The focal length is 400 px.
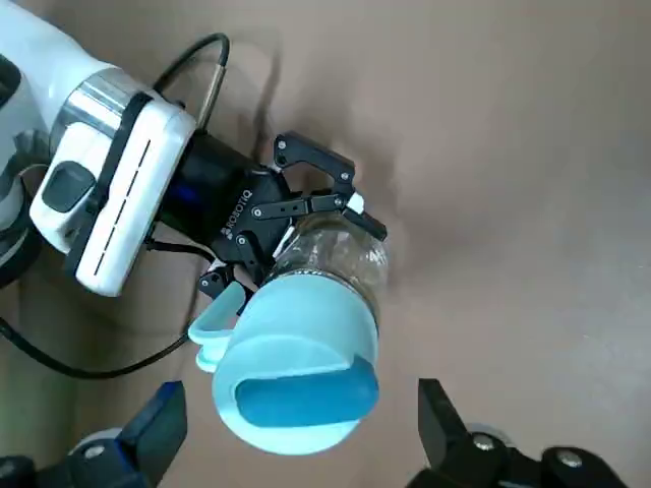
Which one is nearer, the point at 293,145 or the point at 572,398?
the point at 293,145

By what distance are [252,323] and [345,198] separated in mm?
143

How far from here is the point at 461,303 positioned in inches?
13.21

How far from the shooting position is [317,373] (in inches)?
5.53

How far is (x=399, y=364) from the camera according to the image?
355 mm

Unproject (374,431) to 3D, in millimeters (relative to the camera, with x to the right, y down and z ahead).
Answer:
(46, 177, 373)

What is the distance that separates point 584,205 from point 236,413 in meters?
0.30

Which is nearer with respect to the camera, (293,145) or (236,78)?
(293,145)

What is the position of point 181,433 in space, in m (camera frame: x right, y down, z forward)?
(-0.050, 0.065, 0.134)

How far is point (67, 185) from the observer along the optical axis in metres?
0.23

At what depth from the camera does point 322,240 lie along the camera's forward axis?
24.1 centimetres

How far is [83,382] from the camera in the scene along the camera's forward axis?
0.40 m

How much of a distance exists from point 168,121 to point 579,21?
0.29m

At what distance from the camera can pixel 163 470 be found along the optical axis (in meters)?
0.12

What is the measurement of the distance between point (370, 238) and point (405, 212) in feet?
0.18

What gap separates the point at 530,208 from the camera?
0.31 m

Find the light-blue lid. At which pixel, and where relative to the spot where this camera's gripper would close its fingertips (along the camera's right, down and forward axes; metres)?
(296, 371), offset (-0.002, -0.009, -0.014)

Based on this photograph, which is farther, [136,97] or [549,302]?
[549,302]
